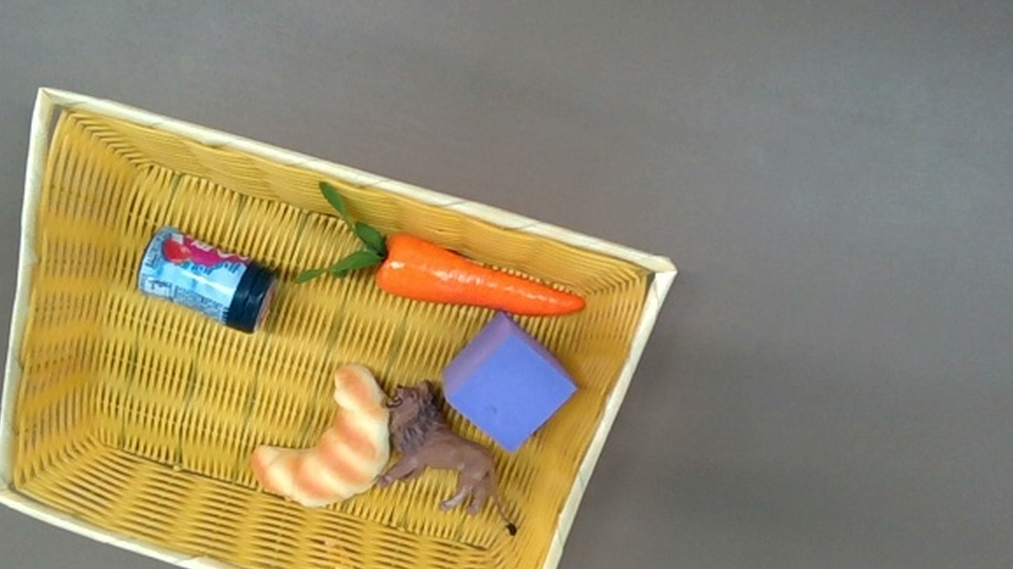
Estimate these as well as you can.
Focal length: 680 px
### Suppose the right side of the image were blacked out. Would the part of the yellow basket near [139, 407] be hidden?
No.

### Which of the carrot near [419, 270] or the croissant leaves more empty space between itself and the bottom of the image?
The carrot.

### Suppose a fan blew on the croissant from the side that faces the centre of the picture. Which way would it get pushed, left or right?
Left.

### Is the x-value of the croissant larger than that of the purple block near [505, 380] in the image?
No.

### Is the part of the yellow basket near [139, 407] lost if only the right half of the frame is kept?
Yes.

